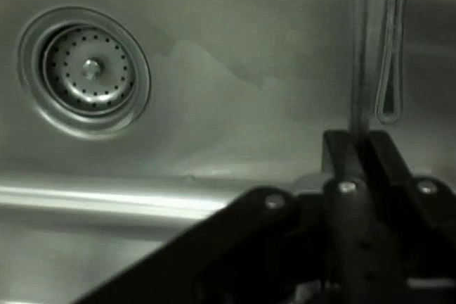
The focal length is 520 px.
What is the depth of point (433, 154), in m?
0.417
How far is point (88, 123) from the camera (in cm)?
45.0
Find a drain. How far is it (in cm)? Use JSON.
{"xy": [83, 66], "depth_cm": 42.6}
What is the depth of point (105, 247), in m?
0.414
